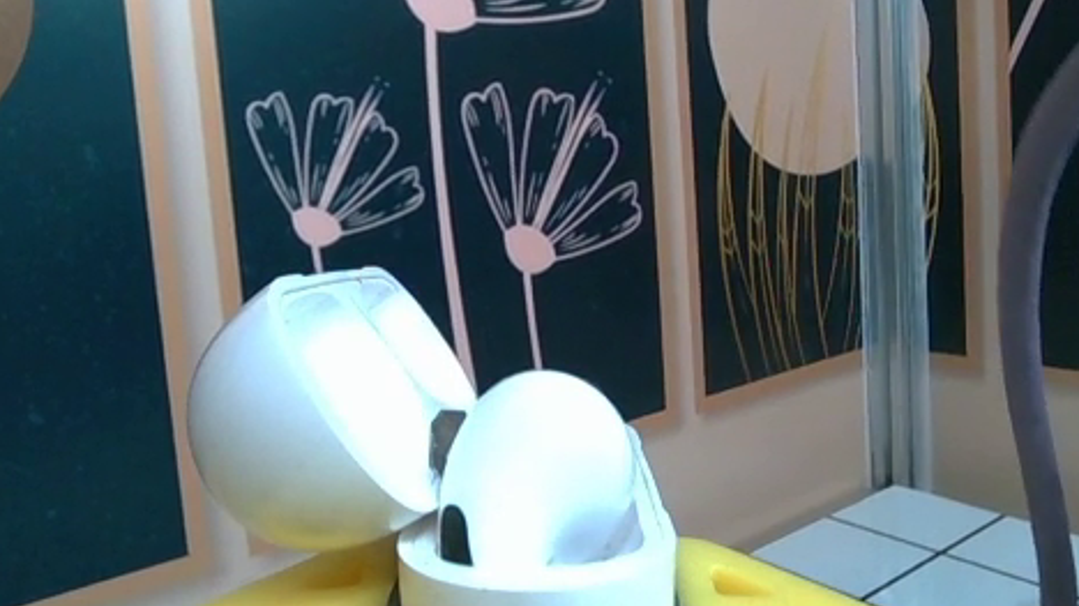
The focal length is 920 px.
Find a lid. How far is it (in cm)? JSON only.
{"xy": [319, 392], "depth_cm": 7.0}
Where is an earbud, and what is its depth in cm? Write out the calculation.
Position in the image: (540, 466)
Edges: (443, 471), (635, 471)
Span in the image = 635 - 443 = 192 px
True span ≈ 1.6 cm
Distance = focal length · true span / span in the image = 920 · 1.6 / 192 = 7.7 cm
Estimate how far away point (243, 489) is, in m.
0.072
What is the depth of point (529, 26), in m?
0.593
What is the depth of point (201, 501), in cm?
48.0
